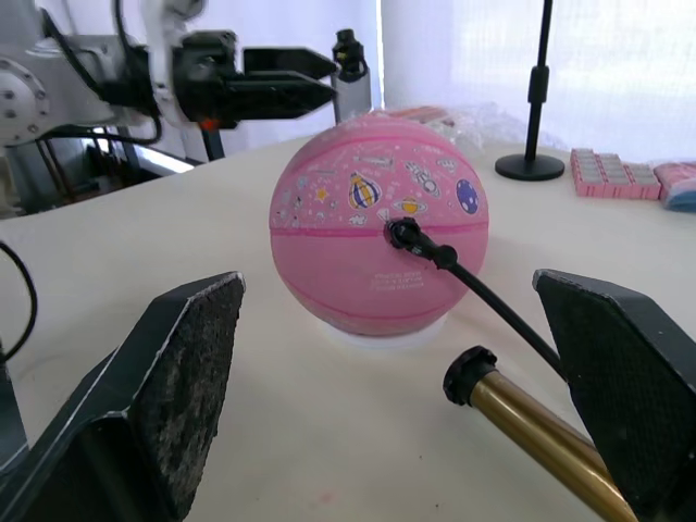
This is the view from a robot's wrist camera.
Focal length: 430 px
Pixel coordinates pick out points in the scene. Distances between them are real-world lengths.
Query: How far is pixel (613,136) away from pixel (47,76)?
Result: 775 millimeters.
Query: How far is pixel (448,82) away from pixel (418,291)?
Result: 759 millimeters.
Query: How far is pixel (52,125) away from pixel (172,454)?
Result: 317 millimeters.
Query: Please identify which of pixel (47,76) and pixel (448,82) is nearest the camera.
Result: Pixel (47,76).
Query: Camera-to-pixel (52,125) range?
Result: 293 millimeters.
